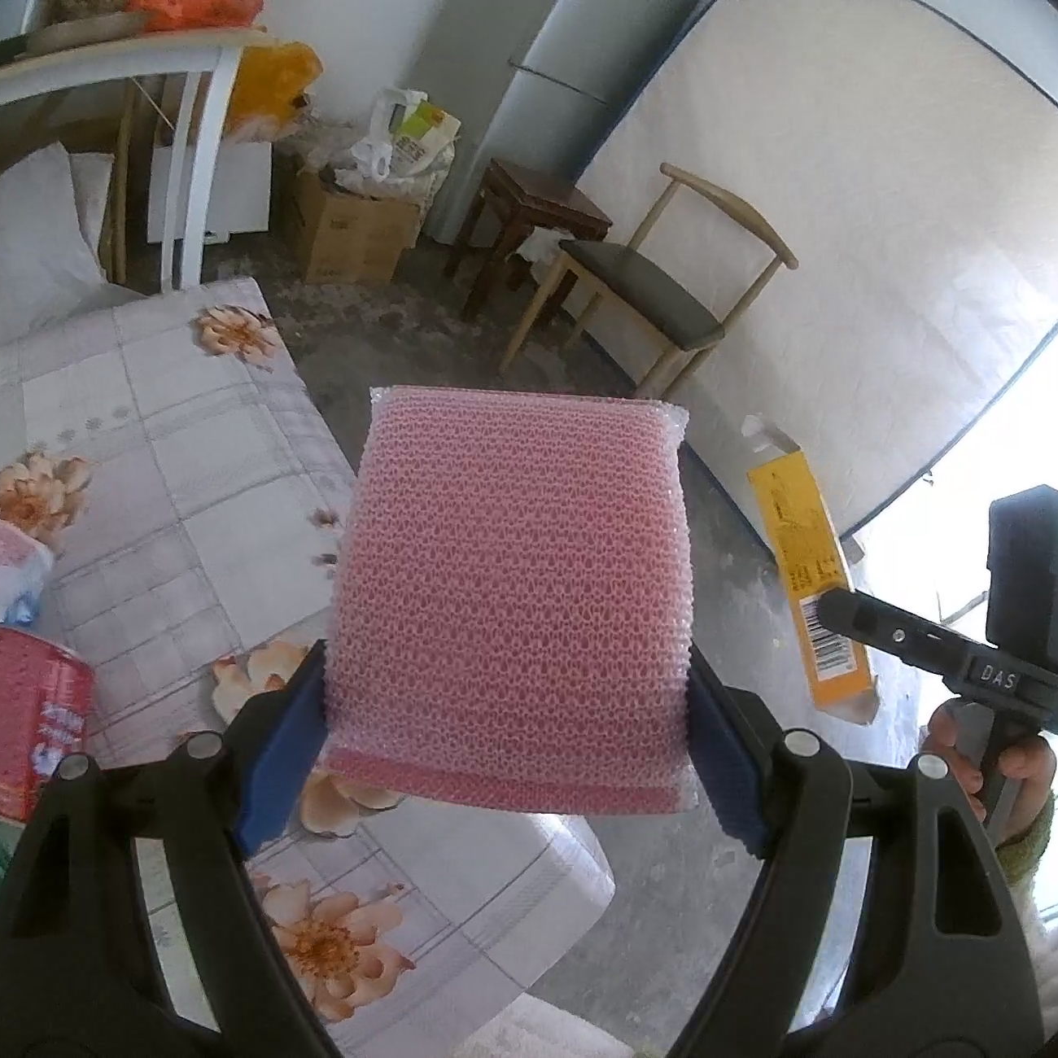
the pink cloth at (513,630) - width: 76 mm
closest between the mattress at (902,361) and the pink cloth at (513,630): the pink cloth
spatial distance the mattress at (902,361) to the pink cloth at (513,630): 1417 mm
